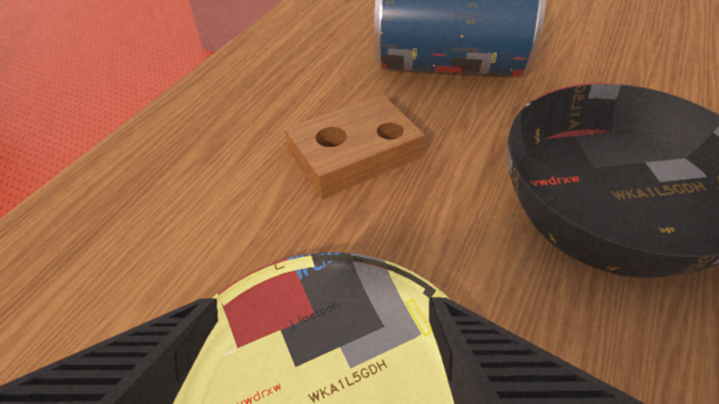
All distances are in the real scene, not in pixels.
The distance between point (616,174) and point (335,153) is 0.163 m.
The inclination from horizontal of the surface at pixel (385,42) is 89 degrees.
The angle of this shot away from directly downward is 43 degrees.
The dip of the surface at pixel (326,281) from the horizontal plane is 24 degrees.
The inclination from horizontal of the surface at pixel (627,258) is 77 degrees.
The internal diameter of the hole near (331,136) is 0.019 m.
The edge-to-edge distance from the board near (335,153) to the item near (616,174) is 0.050 m.
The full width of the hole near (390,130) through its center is 0.017 m.
